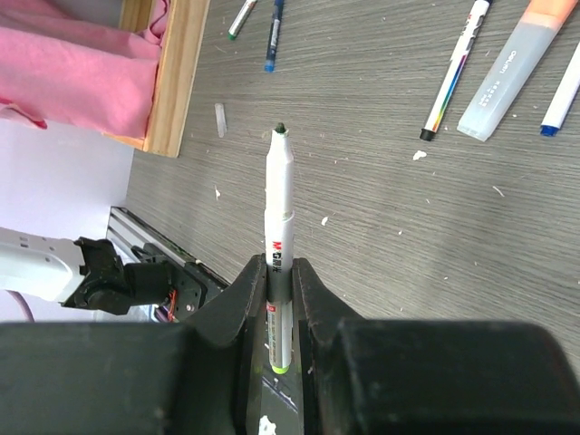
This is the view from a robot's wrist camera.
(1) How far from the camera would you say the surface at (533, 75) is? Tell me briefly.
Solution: 227 millimeters, roughly.
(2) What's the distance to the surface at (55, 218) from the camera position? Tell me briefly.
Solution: Estimated at 698 millimeters.
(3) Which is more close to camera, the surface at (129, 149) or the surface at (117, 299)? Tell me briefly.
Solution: The surface at (117, 299) is in front.
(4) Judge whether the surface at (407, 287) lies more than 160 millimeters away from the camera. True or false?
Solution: True
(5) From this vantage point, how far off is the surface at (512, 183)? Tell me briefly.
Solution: Somewhere near 232 millimeters.
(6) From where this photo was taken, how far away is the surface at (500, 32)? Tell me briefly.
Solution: Somewhere near 243 millimeters.
